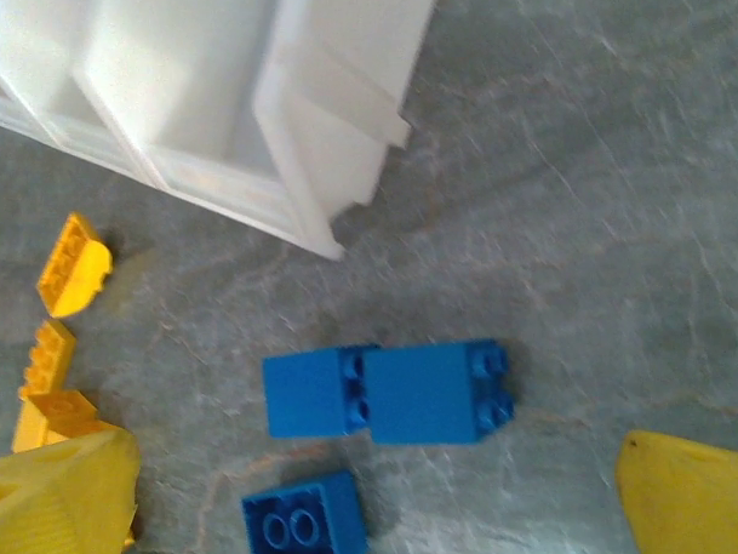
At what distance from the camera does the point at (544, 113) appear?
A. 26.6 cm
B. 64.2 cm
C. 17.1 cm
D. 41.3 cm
C
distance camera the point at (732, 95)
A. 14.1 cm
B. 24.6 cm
A
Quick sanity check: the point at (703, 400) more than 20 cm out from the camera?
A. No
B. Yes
A
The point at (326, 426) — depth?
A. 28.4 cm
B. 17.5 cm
B
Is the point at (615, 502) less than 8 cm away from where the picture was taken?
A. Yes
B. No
B
